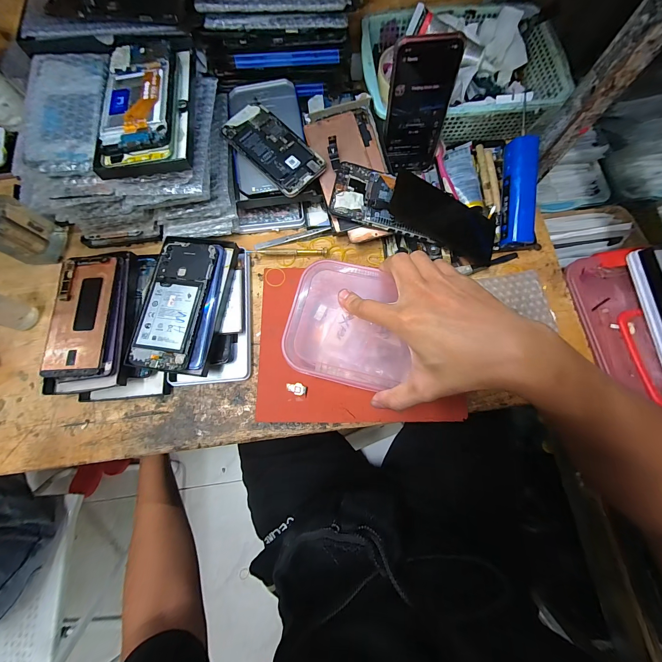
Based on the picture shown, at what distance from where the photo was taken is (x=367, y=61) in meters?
0.388

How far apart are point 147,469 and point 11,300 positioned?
0.963ft

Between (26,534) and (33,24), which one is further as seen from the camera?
(26,534)

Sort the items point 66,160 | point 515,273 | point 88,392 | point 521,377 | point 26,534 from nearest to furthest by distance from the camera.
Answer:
1. point 521,377
2. point 66,160
3. point 88,392
4. point 515,273
5. point 26,534

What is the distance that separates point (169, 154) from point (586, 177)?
696mm

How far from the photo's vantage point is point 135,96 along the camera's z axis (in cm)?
30.2

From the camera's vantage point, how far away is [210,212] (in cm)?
36.3

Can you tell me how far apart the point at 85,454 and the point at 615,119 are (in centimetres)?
100.4

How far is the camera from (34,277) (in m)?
0.391

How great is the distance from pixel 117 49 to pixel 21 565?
764mm

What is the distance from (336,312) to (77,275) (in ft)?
1.079

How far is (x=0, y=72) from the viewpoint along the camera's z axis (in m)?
0.382

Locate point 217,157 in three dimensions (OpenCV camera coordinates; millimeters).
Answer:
(-148, -227, 374)

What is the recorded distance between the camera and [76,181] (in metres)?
0.308

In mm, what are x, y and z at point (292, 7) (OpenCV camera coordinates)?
(-44, -371, 330)

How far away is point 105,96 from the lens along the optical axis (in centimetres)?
30.9

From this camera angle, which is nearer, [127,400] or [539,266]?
[127,400]

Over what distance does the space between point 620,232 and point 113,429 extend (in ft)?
2.676

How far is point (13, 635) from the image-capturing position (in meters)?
0.503

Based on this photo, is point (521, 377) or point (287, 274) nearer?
point (521, 377)

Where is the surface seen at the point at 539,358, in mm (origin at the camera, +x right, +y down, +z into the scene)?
(146, 20, 201)

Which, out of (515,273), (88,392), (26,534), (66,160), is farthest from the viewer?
(26,534)

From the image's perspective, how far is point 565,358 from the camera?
20.3 centimetres
